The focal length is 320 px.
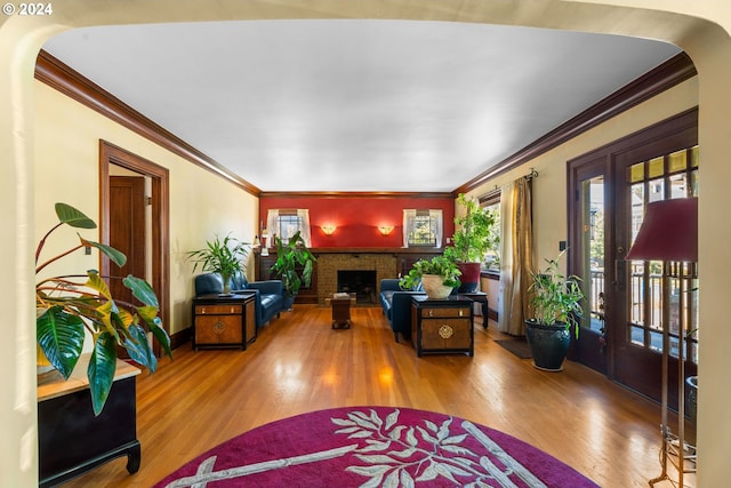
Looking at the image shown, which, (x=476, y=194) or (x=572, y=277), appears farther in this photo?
(x=476, y=194)

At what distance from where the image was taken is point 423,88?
2652 mm

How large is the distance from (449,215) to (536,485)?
6379 millimetres

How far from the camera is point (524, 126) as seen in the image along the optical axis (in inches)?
140

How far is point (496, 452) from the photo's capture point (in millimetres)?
1996

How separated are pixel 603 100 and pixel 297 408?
3.72m

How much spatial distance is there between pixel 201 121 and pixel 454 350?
12.4ft

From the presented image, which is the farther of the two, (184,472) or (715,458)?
(184,472)

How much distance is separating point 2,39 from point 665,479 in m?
3.36

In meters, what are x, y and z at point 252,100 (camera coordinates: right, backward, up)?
(-0.99, -2.86, 1.27)

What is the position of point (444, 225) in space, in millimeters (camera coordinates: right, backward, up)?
(1874, -7668, 431)

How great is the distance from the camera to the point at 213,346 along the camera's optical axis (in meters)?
4.06

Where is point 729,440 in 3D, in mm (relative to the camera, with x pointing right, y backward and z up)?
(1237, -1104, -668)

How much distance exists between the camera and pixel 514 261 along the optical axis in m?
4.54

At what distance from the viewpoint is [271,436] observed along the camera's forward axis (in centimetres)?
217

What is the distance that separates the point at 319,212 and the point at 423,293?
3852mm

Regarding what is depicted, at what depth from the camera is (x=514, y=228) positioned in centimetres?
459

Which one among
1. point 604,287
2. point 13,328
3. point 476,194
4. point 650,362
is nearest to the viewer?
point 13,328

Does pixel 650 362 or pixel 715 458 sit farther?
pixel 650 362

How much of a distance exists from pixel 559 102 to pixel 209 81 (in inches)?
119

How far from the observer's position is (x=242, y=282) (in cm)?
555

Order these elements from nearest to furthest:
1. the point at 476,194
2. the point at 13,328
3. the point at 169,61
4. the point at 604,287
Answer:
the point at 13,328, the point at 169,61, the point at 604,287, the point at 476,194

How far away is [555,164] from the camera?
390 cm
